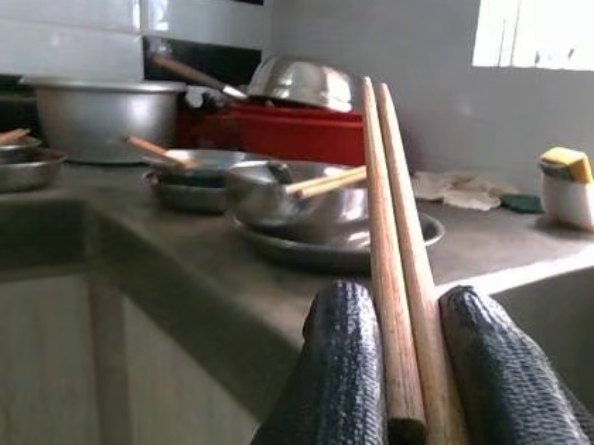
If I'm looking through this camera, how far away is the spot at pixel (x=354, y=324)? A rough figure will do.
It's about 8 cm away.

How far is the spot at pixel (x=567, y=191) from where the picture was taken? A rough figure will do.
Around 62 cm.

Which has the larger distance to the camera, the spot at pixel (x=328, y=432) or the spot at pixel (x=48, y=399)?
Probably the spot at pixel (x=48, y=399).

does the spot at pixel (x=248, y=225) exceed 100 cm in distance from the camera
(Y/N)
N

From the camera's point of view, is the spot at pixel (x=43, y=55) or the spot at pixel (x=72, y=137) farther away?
I'd go with the spot at pixel (x=43, y=55).

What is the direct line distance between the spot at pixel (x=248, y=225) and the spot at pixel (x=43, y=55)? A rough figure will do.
I'd say 84 cm.

